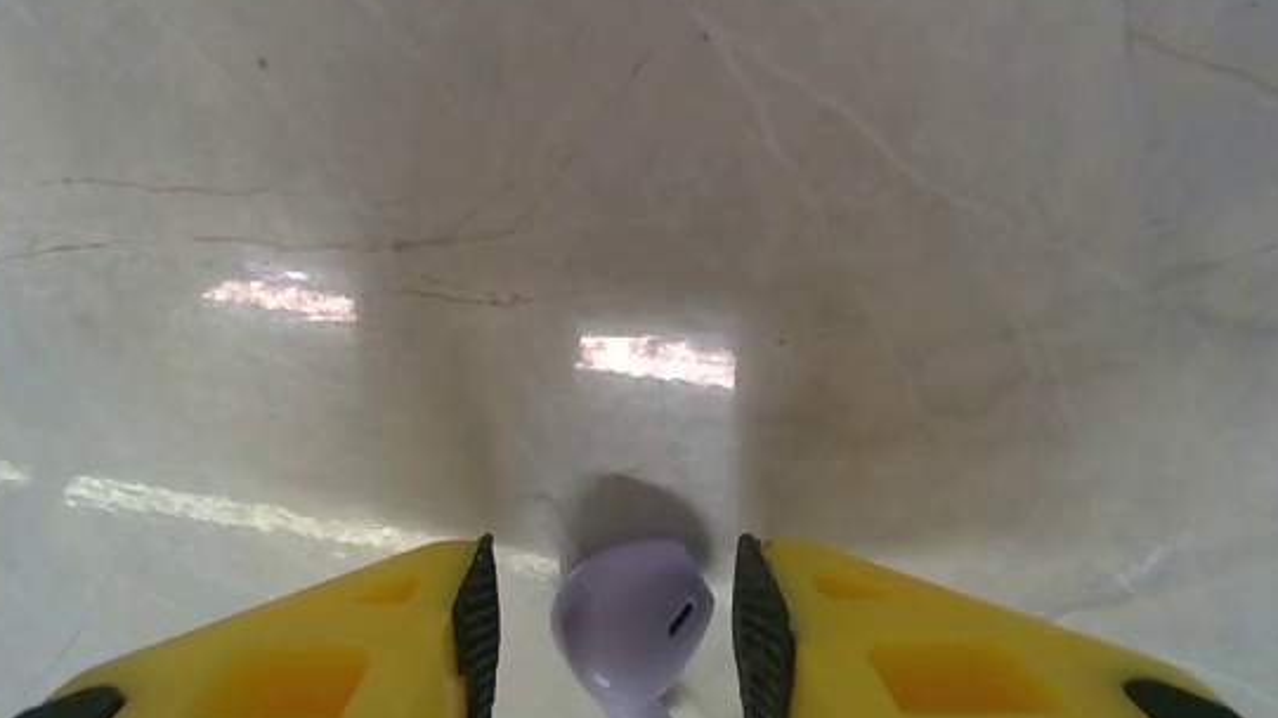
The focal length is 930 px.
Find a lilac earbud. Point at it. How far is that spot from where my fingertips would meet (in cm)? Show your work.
Where the fingertips would meet: pixel (613, 587), depth: about 9.3 cm
Lilac earbud: pixel (634, 610), depth: about 8.8 cm
Ahead = object depth - fingertip depth = 8.8 - 9.3 = -0.5 cm
Right of the fingertips: about 0.2 cm
Down from the fingertips: about 0.0 cm
Straight-line distance = sqrt(ahead^2 + right^2 + down^2) = sqrt((-0.5)^2 + 0.2^2 + 0.0^2) = 0.5 cm
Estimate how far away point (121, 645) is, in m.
0.111
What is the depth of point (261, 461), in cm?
9.6
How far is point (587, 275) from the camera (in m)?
0.083
